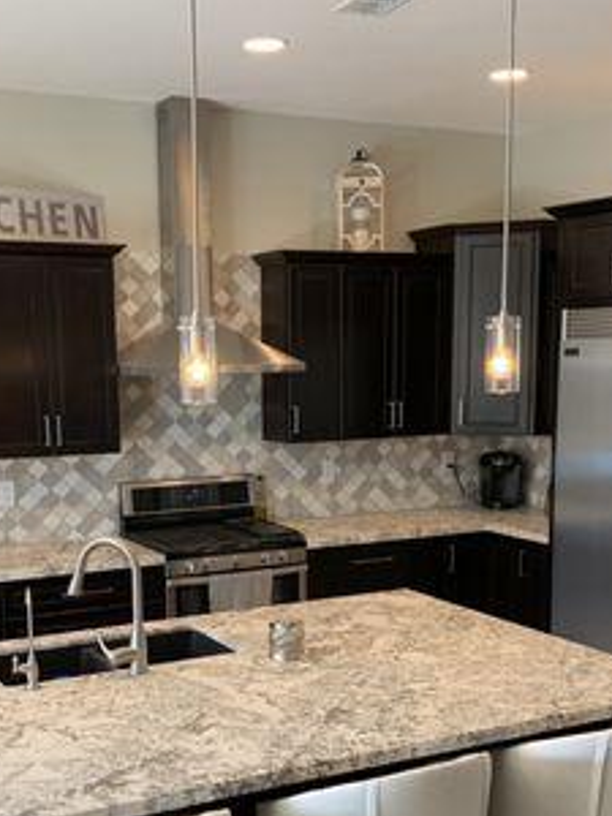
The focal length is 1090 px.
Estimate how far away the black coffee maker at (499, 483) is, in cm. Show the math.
Edge pixels: (502, 448), (503, 510)
True span ≈ 34.1 cm
Span in the image = sqrt((503 - 502)^2 + (510 - 448)^2) = 62 px
Depth = focal length * true span / span in the image = 1090 * 34.1 / 62 = 599.5 cm
